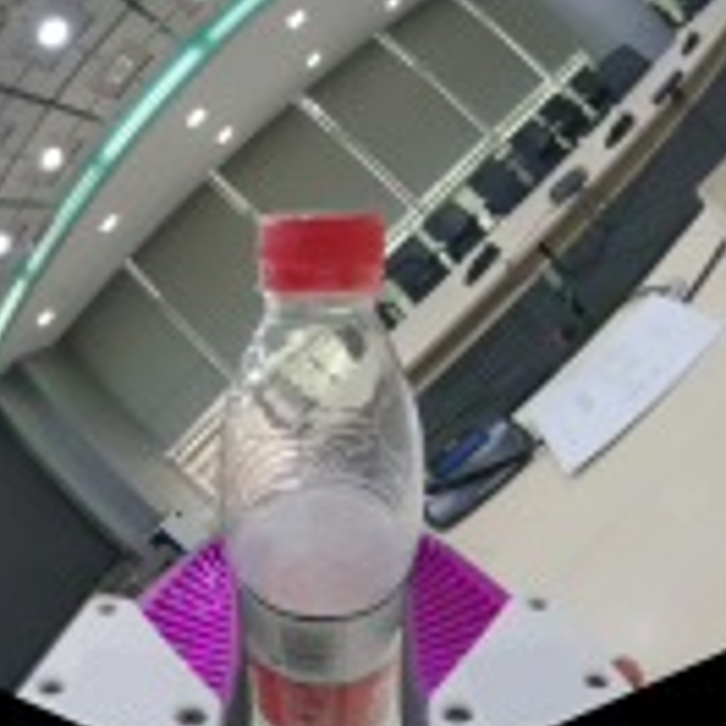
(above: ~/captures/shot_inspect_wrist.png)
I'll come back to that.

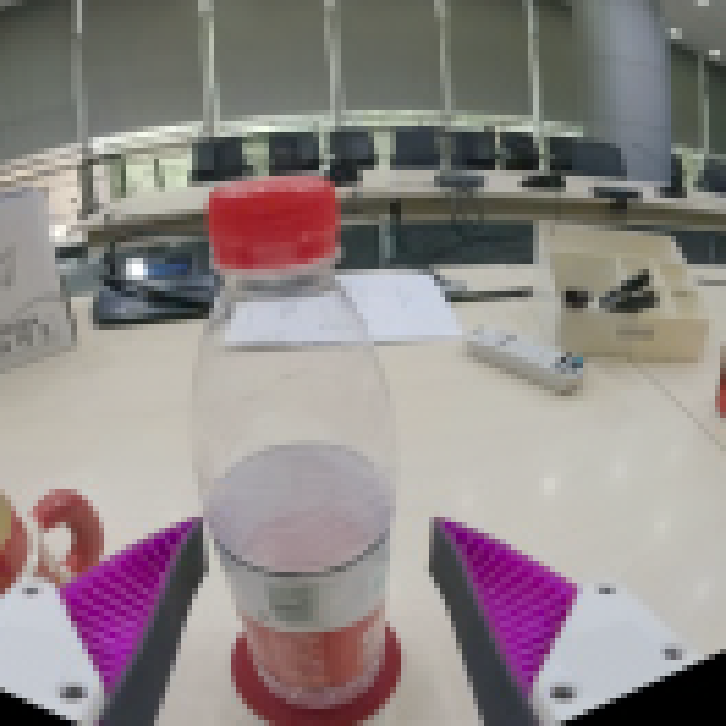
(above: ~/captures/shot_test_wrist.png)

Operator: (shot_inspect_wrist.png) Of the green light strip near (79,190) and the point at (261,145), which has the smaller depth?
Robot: green light strip near (79,190)
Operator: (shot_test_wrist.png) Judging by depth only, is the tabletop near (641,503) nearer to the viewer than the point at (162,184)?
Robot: Yes.
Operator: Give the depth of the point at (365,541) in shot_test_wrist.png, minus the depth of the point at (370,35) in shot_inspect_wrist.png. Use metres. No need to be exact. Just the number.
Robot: -4.7
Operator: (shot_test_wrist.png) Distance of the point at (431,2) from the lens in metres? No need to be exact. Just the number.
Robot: 4.4
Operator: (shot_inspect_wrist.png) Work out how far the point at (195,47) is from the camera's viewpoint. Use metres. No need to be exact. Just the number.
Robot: 2.7
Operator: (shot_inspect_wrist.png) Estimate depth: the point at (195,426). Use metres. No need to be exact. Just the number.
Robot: 5.2
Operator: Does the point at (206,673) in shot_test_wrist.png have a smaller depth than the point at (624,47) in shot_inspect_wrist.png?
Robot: Yes.
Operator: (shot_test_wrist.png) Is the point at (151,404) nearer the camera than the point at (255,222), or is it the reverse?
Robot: point at (255,222)
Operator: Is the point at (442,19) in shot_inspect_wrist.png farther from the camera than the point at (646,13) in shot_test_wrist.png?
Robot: Yes.
